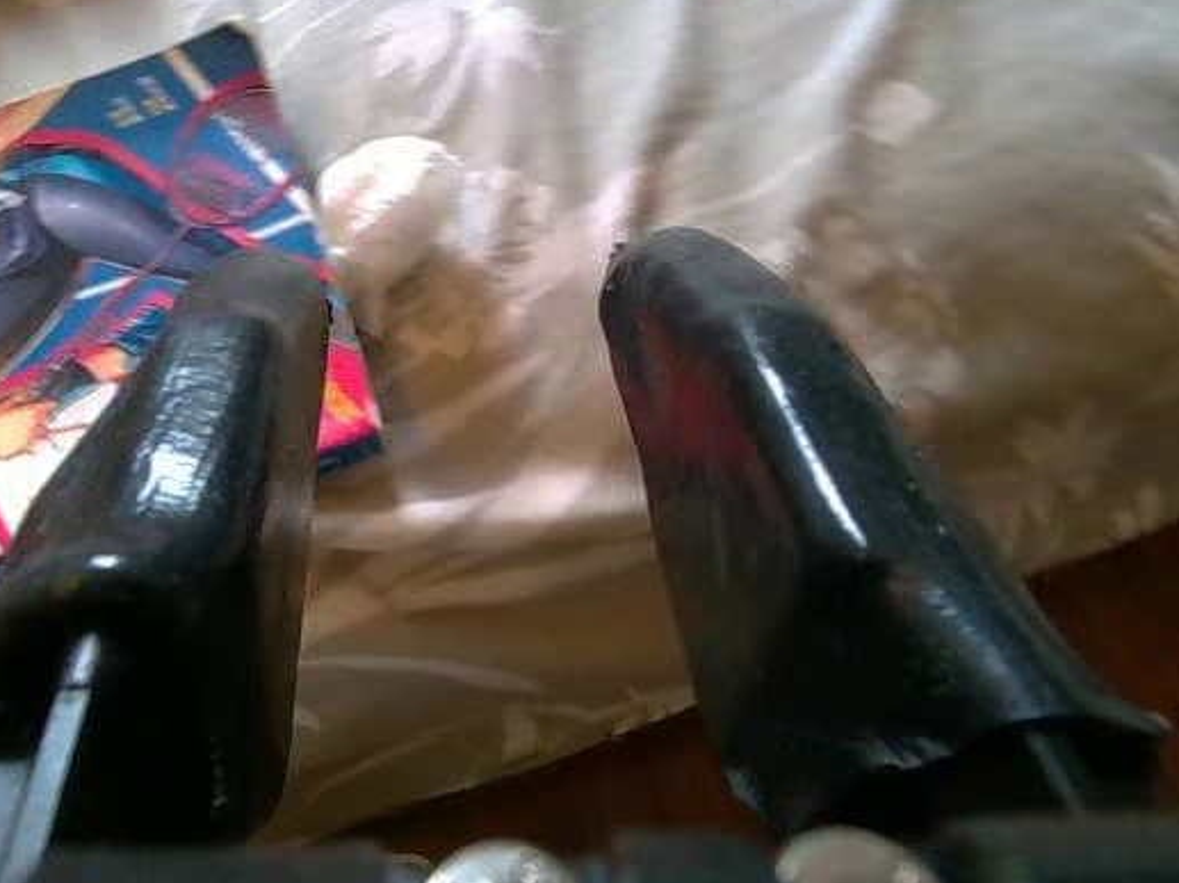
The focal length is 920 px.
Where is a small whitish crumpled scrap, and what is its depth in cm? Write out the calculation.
Pixel: (386, 183)
Edge pixels: (337, 274), (423, 139)
Span in the image = √((423 − 337)² + (274 − 139)²) = 160 px
Physical span ≈ 4.7 cm
Distance from the camera = focal length × physical span ÷ span in the image = 920 × 4.7 ÷ 160 = 27.0 cm
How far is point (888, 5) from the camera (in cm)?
29.5
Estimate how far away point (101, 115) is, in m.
0.28
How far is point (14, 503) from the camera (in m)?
0.23
